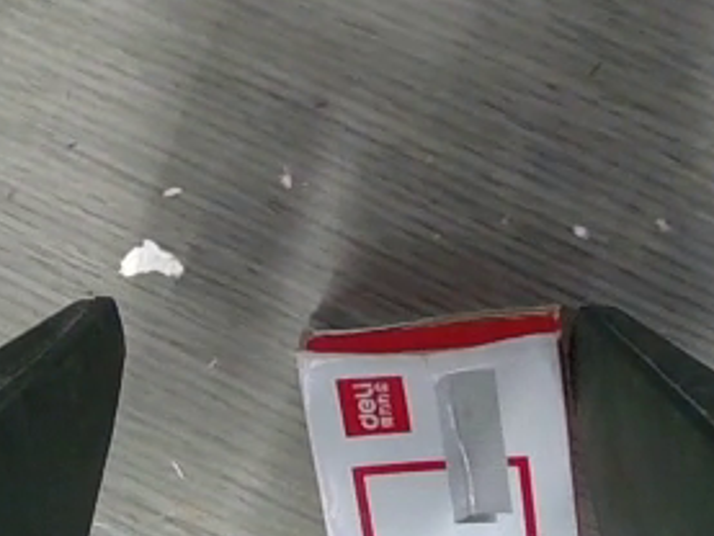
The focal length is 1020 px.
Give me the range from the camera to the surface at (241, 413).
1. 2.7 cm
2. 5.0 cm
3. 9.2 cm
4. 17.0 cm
4
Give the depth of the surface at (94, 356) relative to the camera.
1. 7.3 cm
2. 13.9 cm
2
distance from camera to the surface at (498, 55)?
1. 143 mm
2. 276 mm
1
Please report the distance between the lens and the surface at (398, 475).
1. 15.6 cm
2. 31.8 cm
1
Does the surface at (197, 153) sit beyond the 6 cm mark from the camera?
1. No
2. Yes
2
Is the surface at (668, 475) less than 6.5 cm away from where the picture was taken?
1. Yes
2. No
2
